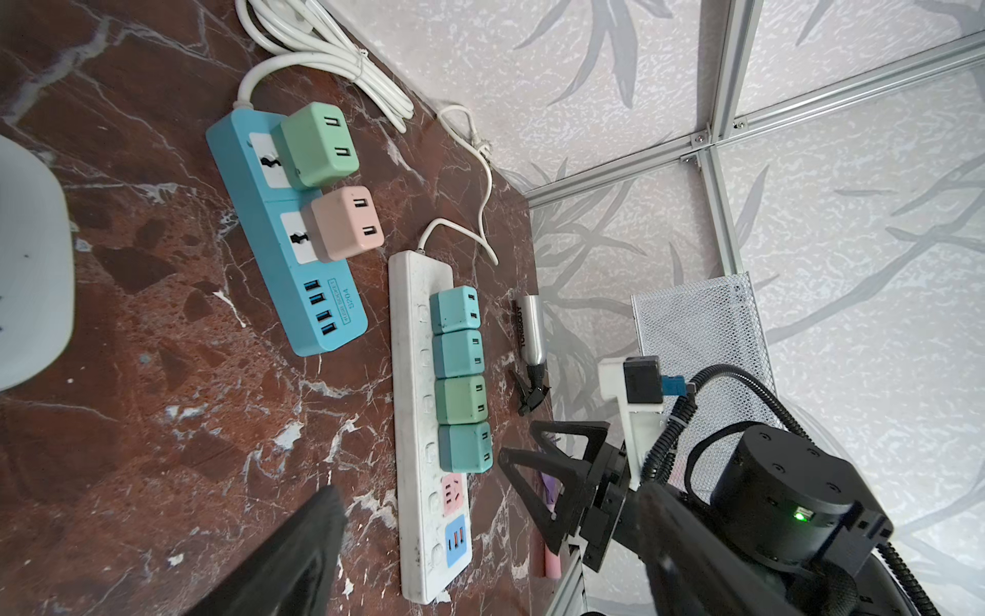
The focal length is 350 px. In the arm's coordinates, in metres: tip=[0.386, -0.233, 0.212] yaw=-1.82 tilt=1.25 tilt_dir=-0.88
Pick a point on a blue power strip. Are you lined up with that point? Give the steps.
Blue power strip: pixel (295, 299)
Where the gripper would land, going straight down: (156, 489)
Offset right in the image ≈ 0.034 m
Offset up in the image ≈ 0.111 m
Image right, in the arm's axes = (cos(yaw), sin(yaw)) = (cos(-1.82), sin(-1.82)) = (-0.247, -0.969)
Image up, in the arm's axes = (-sin(yaw), cos(yaw)) = (0.969, -0.247)
Move = offset right × image right + offset up × image up = 0.034 × (-0.247, -0.969) + 0.111 × (0.969, -0.247) = (0.099, -0.060) m
Goal = tip + move = (0.386, -0.233) + (0.099, -0.060) = (0.485, -0.293) m
Distance to move = √(0.099² + (-0.060)²) = 0.116 m
Lined up (within 0.02 m)? 0.116 ≥ 0.02, so no
